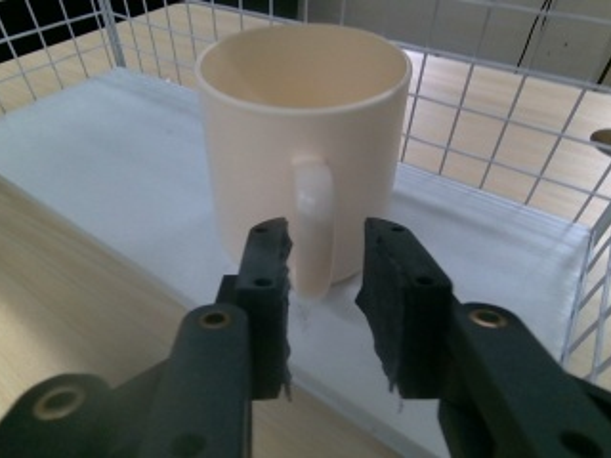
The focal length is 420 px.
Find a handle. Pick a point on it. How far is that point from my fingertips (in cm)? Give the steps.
Where the fingertips would meet: pixel (322, 252), depth ≈ 11.2 cm
Handle: pixel (316, 271), depth ≈ 13.0 cm
Ahead = object depth - fingertip depth = 13.0 - 11.2 = 1.8 cm
Right of the fingertips ≈ -0.1 cm
Down from the fingertips ≈ 0.7 cm
Distance = sqrt(ahead^2 + right^2 + down^2) = sqrt(1.8^2 + (-0.1)^2 + 0.7^2) = 1.9 cm
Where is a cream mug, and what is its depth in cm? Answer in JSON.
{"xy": [302, 84], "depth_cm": 21.4}
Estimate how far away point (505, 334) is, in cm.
6.6
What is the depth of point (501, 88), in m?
0.37
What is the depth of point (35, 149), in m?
0.28
